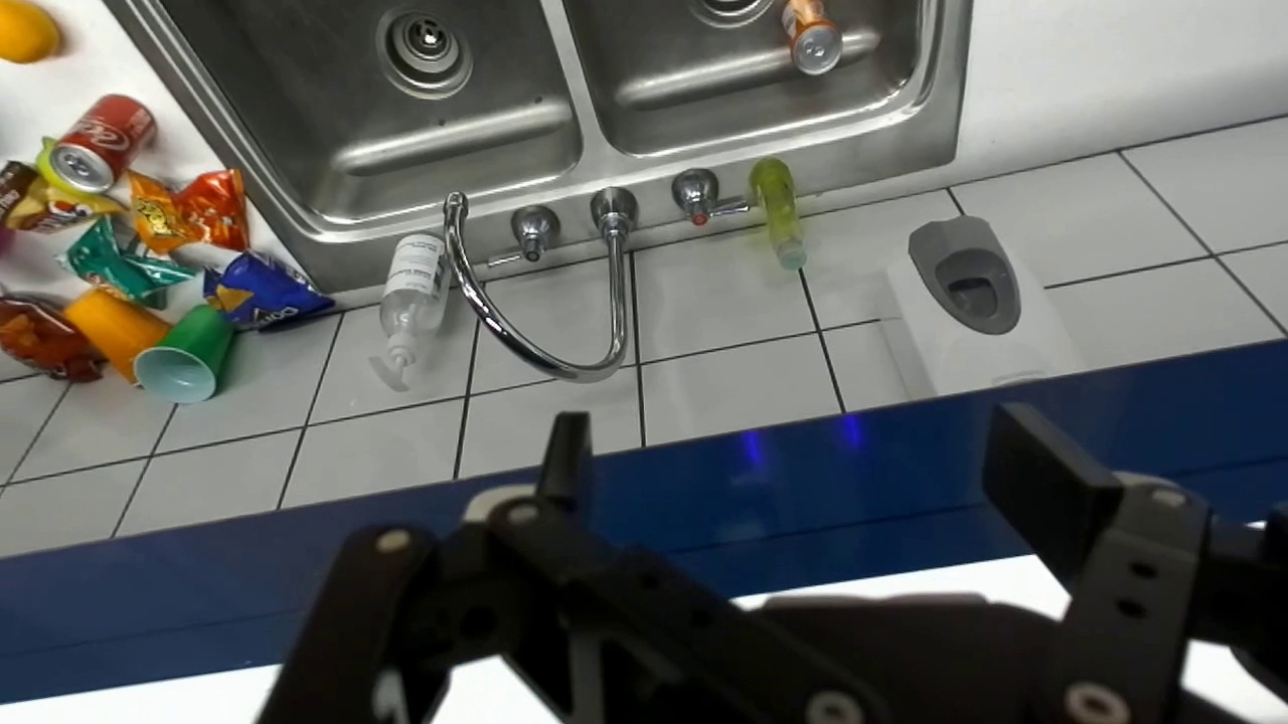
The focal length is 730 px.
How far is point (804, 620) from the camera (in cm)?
9.2
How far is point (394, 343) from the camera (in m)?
0.813
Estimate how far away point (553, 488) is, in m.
0.125
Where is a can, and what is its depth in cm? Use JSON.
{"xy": [96, 149], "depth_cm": 72.1}
